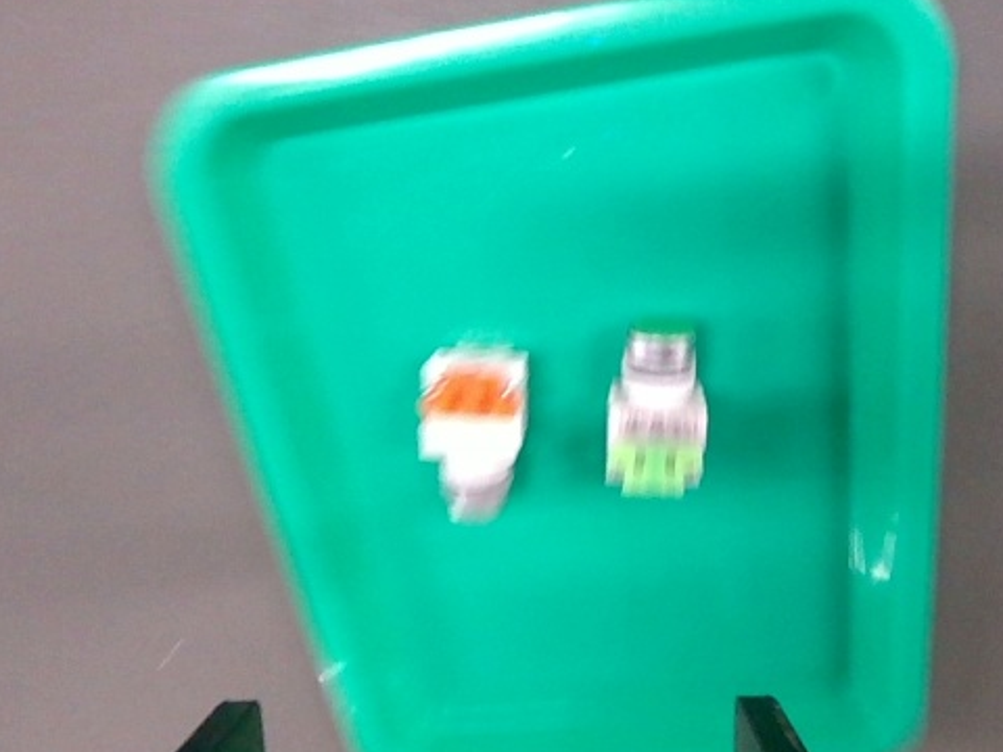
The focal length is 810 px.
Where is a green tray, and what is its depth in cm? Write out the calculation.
Position in the image: (721, 157)
Opposite edges: (253, 470), (943, 350)
Apparent span = √((943 − 253)² + (470 − 350)²) = 700 px
Physical span ≈ 26.9 cm
Depth = focal length × physical span / apparent span = 810 × 26.9 / 700 = 31.1 cm
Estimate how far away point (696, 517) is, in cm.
35.5
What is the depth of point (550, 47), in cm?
26.1
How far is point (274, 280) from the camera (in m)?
0.32
